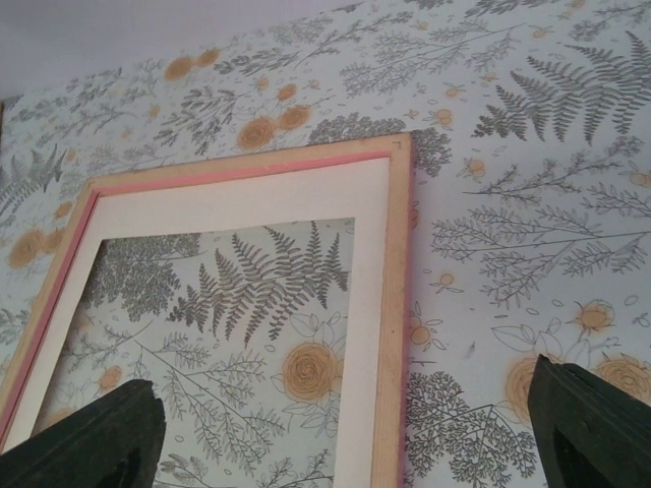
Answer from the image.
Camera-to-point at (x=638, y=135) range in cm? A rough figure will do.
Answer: 29 centimetres
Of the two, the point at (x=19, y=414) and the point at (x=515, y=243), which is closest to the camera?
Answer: The point at (x=515, y=243)
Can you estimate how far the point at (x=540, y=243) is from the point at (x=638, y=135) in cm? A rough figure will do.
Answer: 10 centimetres
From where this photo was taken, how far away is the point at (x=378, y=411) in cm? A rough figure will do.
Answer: 25 centimetres
